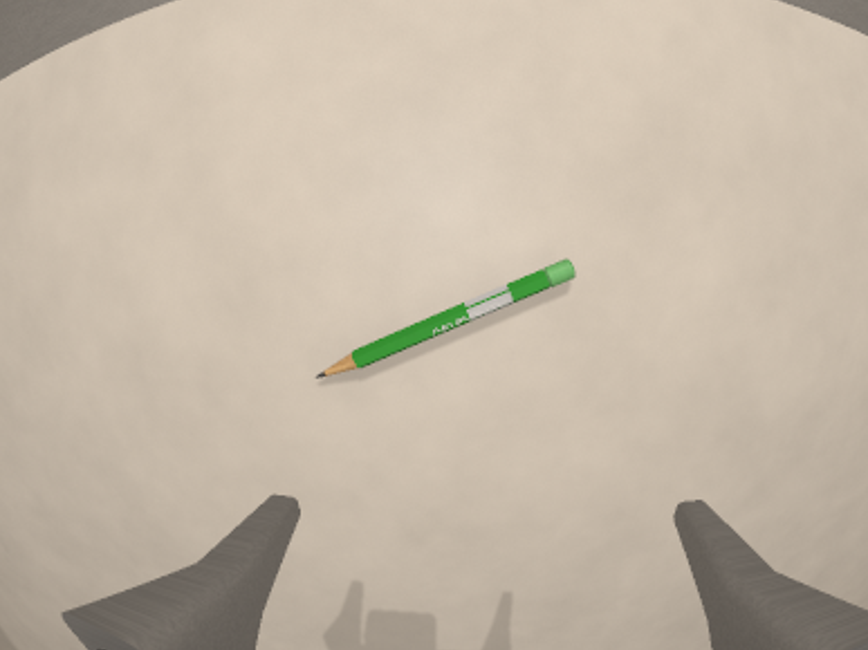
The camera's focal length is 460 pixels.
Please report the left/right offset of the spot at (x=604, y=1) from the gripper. 4.7 cm to the right
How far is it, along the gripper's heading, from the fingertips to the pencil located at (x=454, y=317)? About 11.1 cm
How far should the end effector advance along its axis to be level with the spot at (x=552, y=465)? About 12.4 cm
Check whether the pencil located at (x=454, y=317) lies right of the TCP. No
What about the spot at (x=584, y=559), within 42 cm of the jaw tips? Yes
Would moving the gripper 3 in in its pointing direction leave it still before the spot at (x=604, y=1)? Yes
